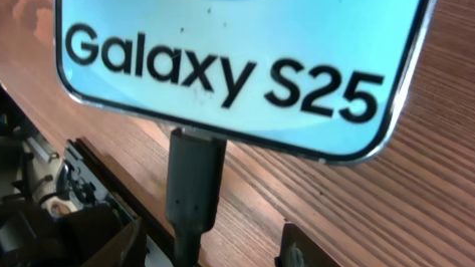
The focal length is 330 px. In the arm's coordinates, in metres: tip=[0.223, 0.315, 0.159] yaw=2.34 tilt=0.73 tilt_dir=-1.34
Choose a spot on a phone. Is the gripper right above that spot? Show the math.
Phone: pixel (244, 39)
Where the gripper would land: (213, 238)
Offset right in the picture: about 0.025 m
Offset up in the picture: about 0.051 m
Picture right, in the arm's axes = (cos(yaw), sin(yaw)) = (cos(2.34), sin(2.34)) = (-0.696, 0.718)
Picture up, in the arm's axes = (-sin(yaw), cos(yaw)) = (-0.718, -0.696)
Move = offset right * picture right + offset up * picture up = 0.025 * (-0.696, 0.718) + 0.051 * (-0.718, -0.696) = (-0.054, -0.018) m
Goal = tip + move = (0.223, 0.315) + (-0.054, -0.018) = (0.169, 0.297) m
Distance to move = sqrt((-0.054)^2 + (-0.018)^2) = 0.057 m
Lined up (within 0.02 m)? 0.057 >= 0.02, so no
